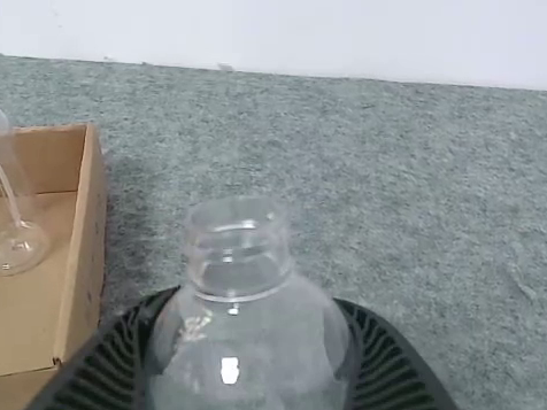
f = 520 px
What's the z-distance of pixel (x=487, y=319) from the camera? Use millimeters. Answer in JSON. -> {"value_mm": 268}
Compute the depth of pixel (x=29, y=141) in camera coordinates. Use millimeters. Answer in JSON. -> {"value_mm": 278}
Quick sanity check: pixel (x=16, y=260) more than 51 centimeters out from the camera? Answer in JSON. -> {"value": false}
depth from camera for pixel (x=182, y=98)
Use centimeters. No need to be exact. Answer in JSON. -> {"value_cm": 37}
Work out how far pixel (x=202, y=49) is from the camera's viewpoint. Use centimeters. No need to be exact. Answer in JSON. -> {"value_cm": 40}
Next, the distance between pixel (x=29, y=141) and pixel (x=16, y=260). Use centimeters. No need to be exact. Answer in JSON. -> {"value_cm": 6}
